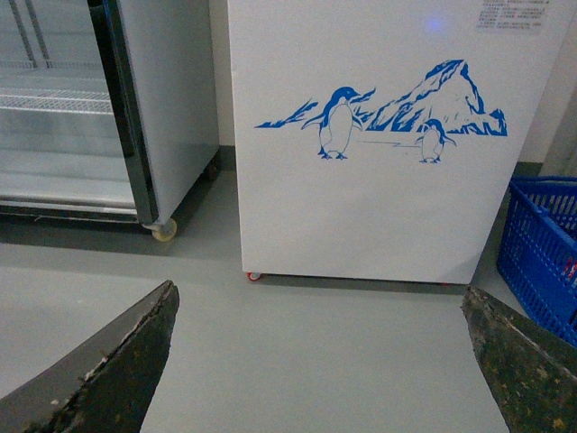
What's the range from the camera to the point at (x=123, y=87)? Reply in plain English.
Its depth is about 65.0 cm.
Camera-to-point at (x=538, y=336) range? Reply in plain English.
Roughly 7.7 cm from the viewpoint.
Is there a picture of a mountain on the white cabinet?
Yes, in blue.
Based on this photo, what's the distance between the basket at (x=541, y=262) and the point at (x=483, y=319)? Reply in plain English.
Roughly 75.9 cm.
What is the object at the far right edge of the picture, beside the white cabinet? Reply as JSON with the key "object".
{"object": "blue plastic basket"}
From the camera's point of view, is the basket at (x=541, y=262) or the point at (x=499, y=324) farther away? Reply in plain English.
The basket at (x=541, y=262) sits farther back.
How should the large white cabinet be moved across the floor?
Push it slowly, keeping it upright.
